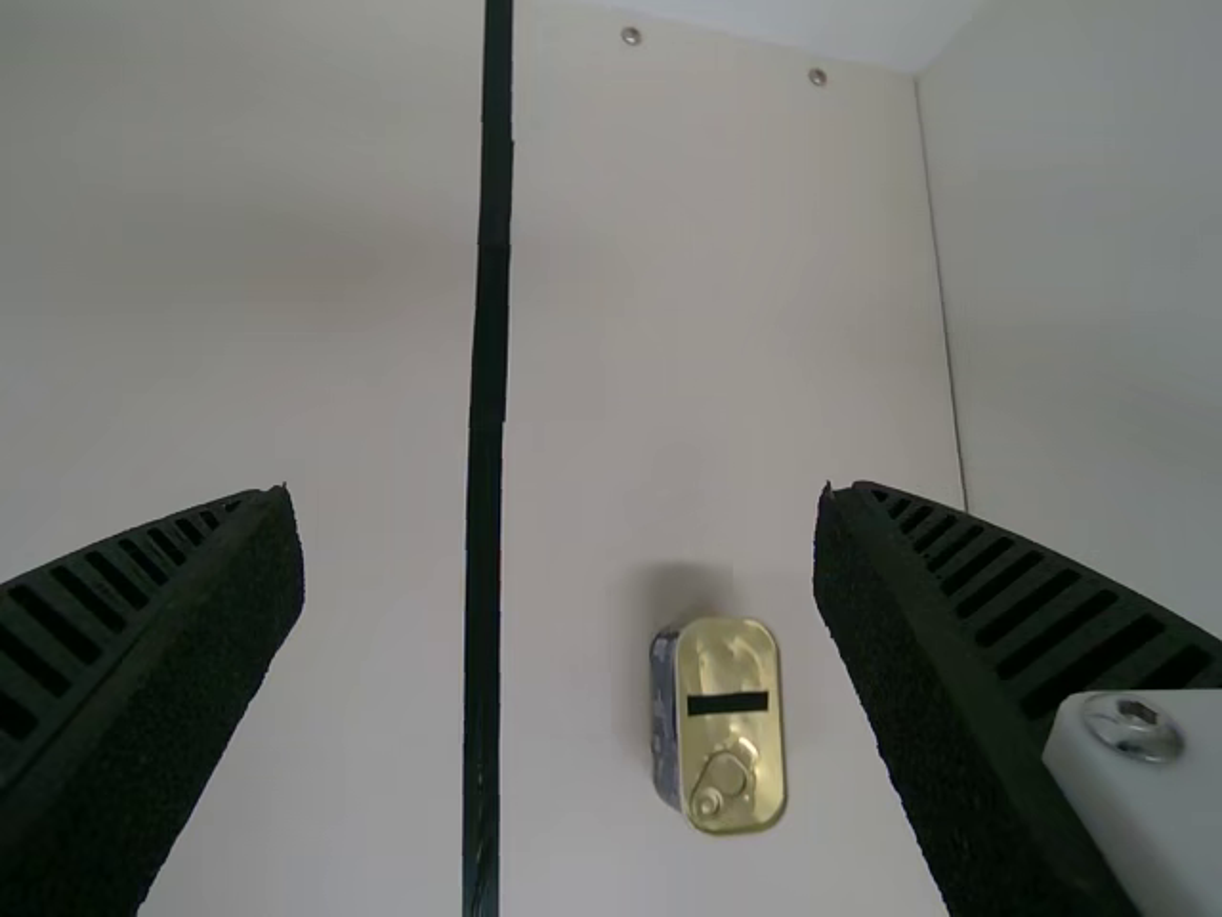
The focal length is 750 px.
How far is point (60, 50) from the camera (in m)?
0.393
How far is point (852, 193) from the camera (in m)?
0.520
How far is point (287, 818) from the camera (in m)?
0.343
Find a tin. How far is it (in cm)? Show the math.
Pixel: (734, 660)
Edge pixels: (718, 618), (718, 833)
Span in pixels = 833 - 618 = 215 px
True span ~ 10.0 cm
Depth = focal length * true span / span in pixels = 750 * 10.0 / 215 = 34.9 cm
